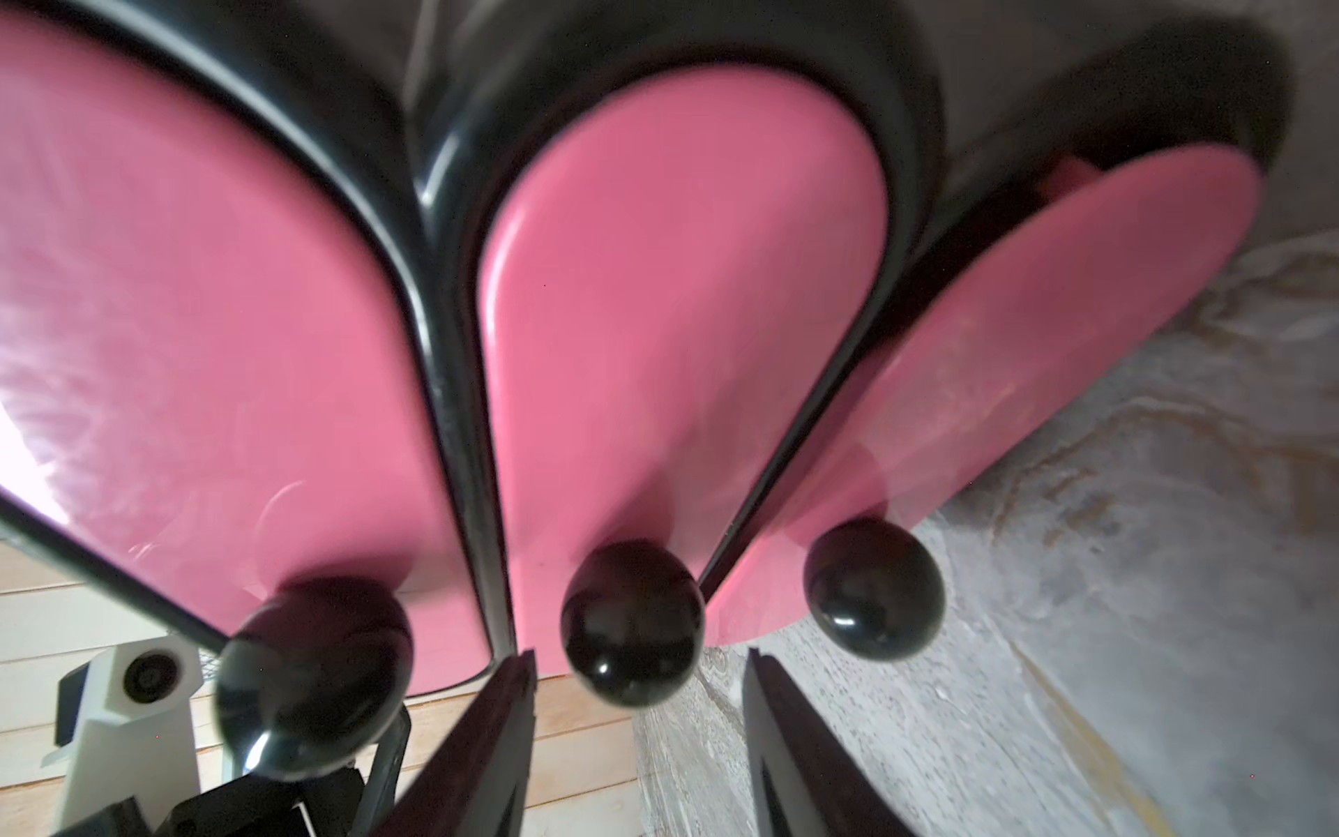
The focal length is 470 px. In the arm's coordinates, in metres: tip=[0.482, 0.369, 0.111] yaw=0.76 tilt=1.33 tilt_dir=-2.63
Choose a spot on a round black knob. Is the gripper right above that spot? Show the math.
Round black knob: pixel (634, 612)
Going straight down, the gripper lands at: (850, 640)
Offset right in the picture ≈ 0.003 m
Offset up in the picture ≈ 0.018 m
Picture right, in the arm's axes = (cos(yaw), sin(yaw)) = (cos(0.76), sin(0.76)) = (0.725, 0.689)
Picture up, in the arm's axes = (-sin(yaw), cos(yaw)) = (-0.689, 0.725)
Move = offset right × picture right + offset up × picture up = 0.003 × (0.725, 0.689) + 0.018 × (-0.689, 0.725) = (-0.010, 0.015) m
Goal = tip + move = (0.482, 0.369) + (-0.010, 0.015) = (0.472, 0.384) m
Distance to move = √((-0.010)² + 0.015²) = 0.018 m
Lined up (within 0.02 m)? 0.018 < 0.02, so yes
